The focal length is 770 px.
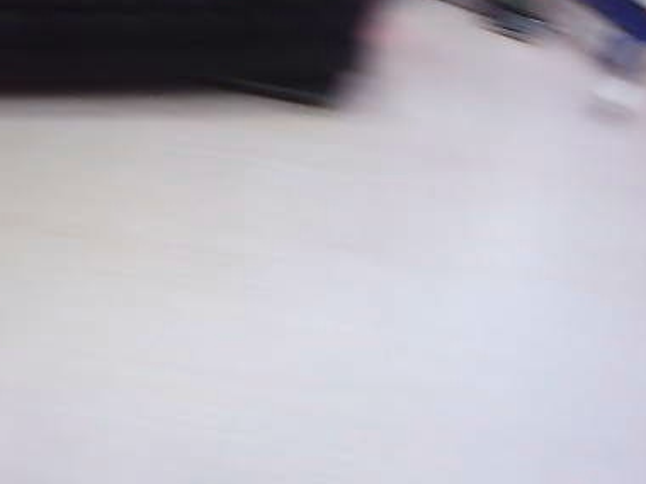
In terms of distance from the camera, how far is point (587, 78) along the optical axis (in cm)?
48.8

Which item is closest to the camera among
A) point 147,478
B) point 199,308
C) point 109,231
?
point 147,478

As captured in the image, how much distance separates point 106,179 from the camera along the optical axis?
1.092ft

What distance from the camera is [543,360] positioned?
0.963ft

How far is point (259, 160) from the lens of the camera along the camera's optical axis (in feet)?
1.191

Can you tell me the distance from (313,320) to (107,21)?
17.9 centimetres

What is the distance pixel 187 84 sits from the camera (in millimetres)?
407

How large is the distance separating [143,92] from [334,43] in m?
0.102

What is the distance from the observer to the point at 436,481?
0.807ft

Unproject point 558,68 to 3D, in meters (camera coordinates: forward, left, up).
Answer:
(0.493, -0.149, 0.110)

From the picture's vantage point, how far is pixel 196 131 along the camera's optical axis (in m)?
0.374

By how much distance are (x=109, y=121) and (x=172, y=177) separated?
0.054 metres

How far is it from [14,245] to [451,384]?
0.172 meters

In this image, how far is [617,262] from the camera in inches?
13.68

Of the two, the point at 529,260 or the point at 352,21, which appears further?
the point at 352,21

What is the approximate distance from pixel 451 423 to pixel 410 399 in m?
0.015

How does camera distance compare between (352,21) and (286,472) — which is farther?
(352,21)

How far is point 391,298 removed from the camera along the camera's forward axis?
30.5 centimetres

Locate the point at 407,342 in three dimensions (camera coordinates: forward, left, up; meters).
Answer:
(0.289, -0.031, -0.037)

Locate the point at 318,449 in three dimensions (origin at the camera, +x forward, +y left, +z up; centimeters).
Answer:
(24.7, 0.1, -6.5)

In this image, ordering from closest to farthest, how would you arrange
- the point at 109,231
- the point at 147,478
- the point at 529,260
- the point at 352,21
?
the point at 147,478 → the point at 109,231 → the point at 529,260 → the point at 352,21

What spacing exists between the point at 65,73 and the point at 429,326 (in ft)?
0.689
